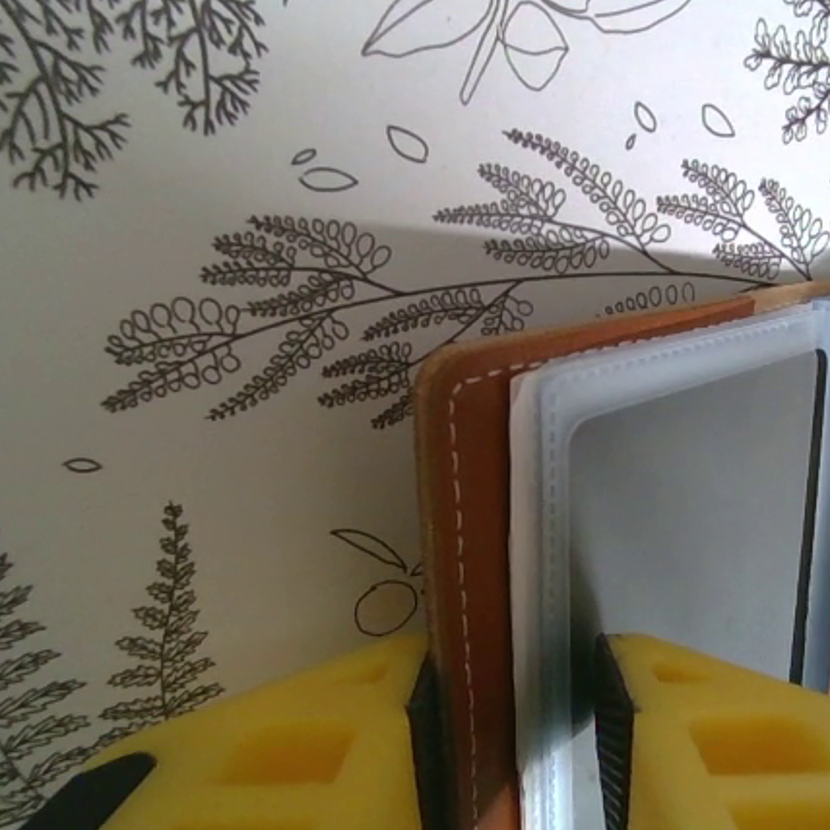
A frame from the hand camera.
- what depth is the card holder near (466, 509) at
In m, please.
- 0.075 m
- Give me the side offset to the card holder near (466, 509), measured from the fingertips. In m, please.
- left by 0.006 m
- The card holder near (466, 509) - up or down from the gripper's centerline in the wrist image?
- up
